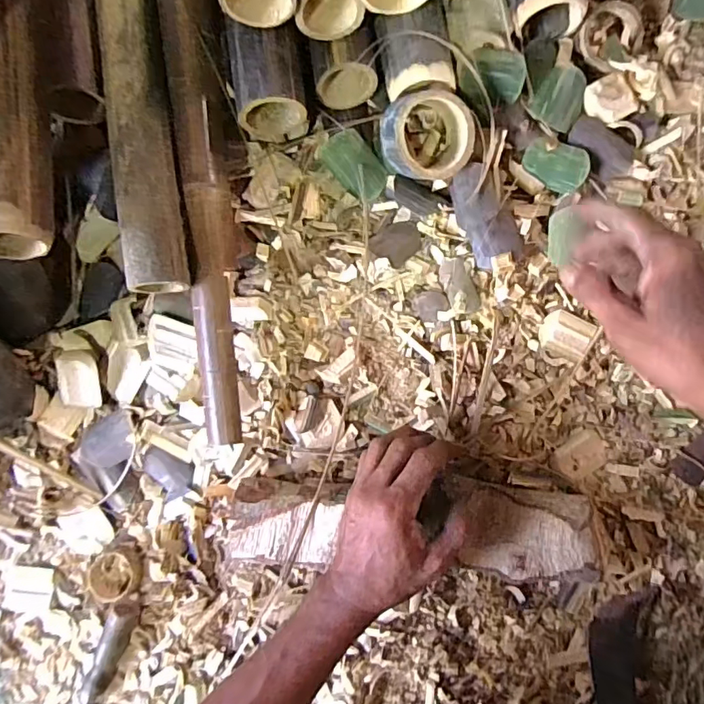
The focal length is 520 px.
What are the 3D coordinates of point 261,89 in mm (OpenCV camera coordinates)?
(-69, -205, 419)

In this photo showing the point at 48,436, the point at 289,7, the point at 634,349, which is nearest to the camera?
the point at 634,349

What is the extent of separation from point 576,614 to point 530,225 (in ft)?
1.201

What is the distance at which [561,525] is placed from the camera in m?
0.420

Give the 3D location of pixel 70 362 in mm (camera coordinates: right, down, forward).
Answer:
(-272, 12, 527)

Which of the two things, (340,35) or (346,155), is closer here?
(340,35)

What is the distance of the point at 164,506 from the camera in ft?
1.726

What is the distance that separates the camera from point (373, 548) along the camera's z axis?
1.271 ft

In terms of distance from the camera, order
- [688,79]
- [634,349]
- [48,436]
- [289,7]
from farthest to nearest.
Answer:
[48,436], [688,79], [289,7], [634,349]

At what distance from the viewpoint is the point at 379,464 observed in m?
0.415

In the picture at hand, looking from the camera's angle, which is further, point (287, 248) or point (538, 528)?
point (287, 248)

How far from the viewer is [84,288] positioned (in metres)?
0.565

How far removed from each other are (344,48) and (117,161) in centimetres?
21.1

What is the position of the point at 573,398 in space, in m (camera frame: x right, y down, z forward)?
(0.212, 0.045, 0.475)

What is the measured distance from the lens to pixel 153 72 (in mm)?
454

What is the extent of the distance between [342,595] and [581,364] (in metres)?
0.294

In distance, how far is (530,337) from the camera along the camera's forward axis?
0.477m

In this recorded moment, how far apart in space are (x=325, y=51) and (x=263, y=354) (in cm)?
27.4

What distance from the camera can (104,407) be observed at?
54.3cm

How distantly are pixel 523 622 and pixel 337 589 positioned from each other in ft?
0.654

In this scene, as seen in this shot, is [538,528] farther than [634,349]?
Yes

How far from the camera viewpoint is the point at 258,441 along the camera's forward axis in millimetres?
510

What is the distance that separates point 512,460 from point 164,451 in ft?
1.124
